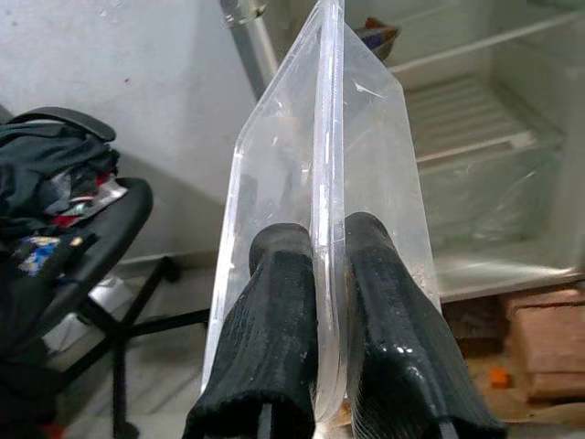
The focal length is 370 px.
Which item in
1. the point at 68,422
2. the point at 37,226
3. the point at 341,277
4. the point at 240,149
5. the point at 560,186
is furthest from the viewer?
the point at 68,422

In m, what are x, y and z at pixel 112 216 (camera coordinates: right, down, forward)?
(-0.413, 0.003, 0.848)

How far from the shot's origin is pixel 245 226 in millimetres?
187

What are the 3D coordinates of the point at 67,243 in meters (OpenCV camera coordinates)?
(-0.465, 0.059, 0.759)

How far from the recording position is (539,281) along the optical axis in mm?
663

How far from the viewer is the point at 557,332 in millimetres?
639

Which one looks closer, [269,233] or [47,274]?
[269,233]

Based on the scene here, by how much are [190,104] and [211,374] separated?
0.984 m

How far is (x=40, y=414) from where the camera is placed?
2.671 ft

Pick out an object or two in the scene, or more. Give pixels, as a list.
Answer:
- container (311, 201)

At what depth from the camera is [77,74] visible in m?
0.942

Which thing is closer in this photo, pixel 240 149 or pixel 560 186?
pixel 240 149

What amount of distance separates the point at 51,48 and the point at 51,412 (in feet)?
2.875

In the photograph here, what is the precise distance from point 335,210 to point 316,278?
1.7 centimetres

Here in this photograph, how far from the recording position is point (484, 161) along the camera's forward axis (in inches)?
23.81

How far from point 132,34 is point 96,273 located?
1.835 ft

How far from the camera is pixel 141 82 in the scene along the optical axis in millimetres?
938

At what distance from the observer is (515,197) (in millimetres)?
662
